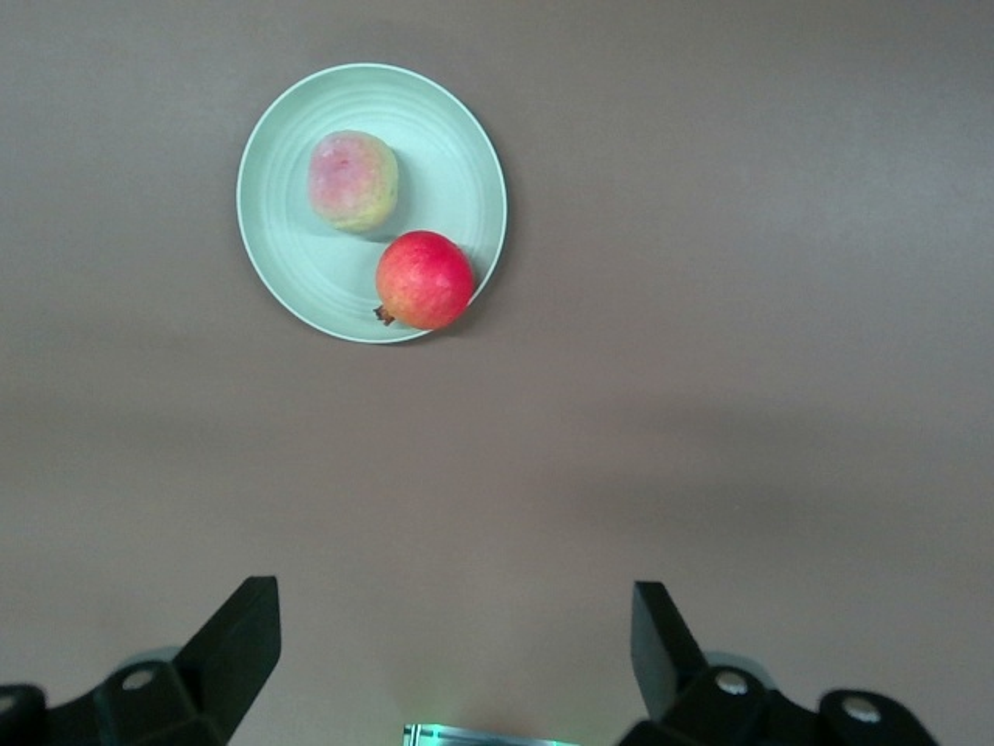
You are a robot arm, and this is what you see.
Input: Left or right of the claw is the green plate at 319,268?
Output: Pretty sure it's left.
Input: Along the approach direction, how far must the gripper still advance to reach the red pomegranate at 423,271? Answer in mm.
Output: 312 millimeters more.
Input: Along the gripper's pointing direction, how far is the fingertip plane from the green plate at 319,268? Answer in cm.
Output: 38.4 centimeters more.
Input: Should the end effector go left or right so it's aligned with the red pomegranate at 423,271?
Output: Left for the red pomegranate at 423,271.
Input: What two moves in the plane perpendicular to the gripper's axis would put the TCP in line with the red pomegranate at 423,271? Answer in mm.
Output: You'd move 46 millimeters to the left and 104 millimeters up.
